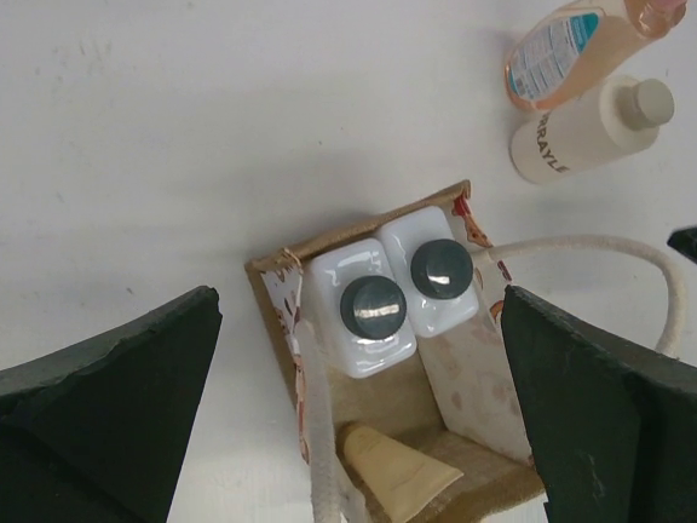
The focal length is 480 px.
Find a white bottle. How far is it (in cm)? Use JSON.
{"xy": [604, 126], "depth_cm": 39.7}
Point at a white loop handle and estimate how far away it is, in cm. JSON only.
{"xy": [668, 344], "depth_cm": 25.1}
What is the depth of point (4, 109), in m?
0.37
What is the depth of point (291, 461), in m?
0.40
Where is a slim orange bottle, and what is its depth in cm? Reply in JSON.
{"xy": [587, 38], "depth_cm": 41.7}
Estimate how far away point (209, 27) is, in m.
0.43
